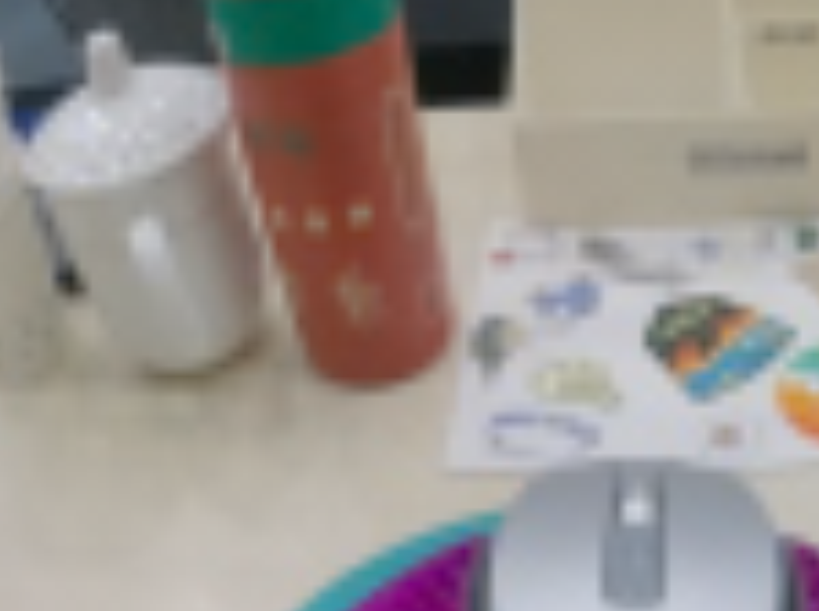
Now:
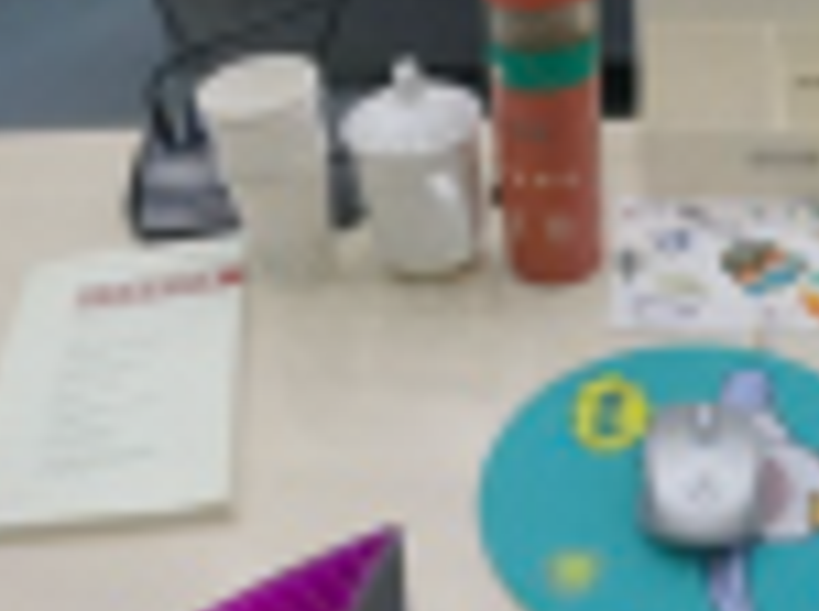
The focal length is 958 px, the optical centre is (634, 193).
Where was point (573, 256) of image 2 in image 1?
[392, 338]
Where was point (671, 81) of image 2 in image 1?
[563, 44]
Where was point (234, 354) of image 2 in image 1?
out of view
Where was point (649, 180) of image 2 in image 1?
[532, 201]
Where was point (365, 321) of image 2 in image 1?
[87, 447]
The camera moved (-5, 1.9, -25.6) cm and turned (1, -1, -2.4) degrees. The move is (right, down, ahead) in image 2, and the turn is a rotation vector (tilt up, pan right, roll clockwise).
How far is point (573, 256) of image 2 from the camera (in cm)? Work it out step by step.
In image 1: (392, 338)
Lens distortion: too large to triangulate
Depth by eye ≈ 61.2 cm
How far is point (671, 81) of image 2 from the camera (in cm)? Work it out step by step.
In image 1: (563, 44)
Lens distortion: small
With the camera's turn undone = (563, 44) rotated by (-1, 1, 2.4) degrees = (586, 59)
Parallax in x = 586 - 671 = -85 px
Pixels from centre = 586 - 634 = -48 px
Depth = (focal length * move right - pixels from centre * move ahead) / parallax = (958 * (-5) - (-48) * (-25.6)) / (-85) = (-4790 - 1228.8) / (-85) = -6018.8 / (-85) = 70.8 cm
